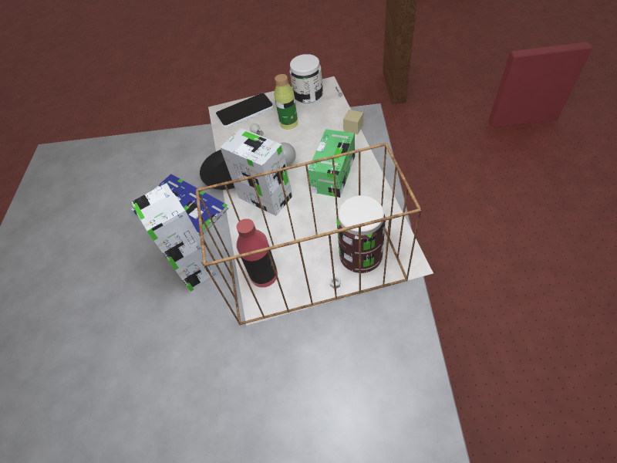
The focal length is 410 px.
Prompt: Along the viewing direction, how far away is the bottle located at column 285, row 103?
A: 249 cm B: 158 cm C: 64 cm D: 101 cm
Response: D

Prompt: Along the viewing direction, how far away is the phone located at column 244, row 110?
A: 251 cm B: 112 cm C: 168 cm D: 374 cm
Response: B

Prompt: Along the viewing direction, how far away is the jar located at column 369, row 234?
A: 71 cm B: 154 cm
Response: A

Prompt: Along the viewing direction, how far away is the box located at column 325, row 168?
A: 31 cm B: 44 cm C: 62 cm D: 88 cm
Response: D

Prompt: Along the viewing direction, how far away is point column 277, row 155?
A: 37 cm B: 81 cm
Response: B

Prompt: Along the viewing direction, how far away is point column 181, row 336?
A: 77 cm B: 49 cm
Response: A

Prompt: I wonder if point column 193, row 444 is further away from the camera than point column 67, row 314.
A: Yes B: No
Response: B

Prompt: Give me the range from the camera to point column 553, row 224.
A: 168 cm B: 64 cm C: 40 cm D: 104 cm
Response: A

